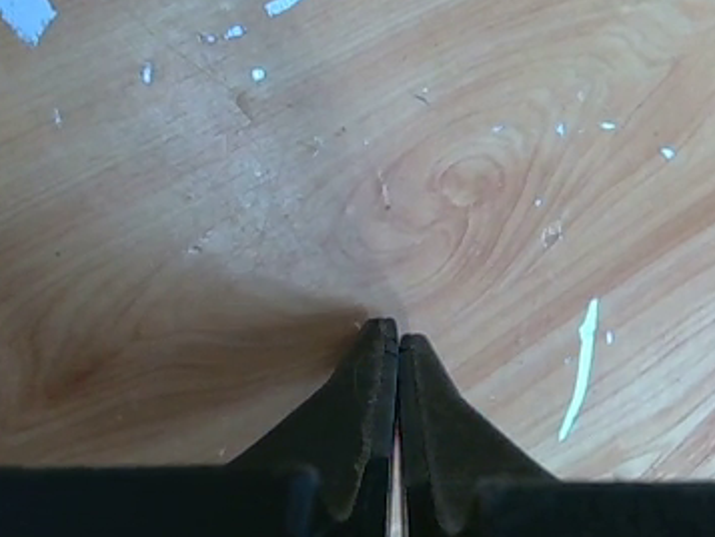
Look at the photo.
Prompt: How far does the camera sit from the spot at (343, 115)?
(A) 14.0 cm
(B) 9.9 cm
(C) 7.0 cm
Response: A

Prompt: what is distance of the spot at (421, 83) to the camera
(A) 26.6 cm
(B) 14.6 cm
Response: B

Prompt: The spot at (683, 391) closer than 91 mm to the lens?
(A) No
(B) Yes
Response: A

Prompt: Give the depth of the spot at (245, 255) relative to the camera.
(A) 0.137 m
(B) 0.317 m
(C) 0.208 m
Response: A

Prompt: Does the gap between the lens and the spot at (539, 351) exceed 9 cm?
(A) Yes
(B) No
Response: A

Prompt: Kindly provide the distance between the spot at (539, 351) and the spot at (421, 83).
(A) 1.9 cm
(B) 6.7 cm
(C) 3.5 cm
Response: B

